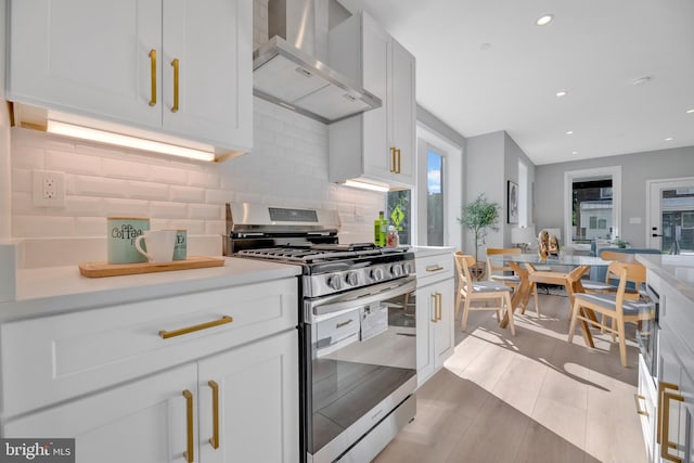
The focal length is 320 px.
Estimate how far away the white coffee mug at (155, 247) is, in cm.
108.0
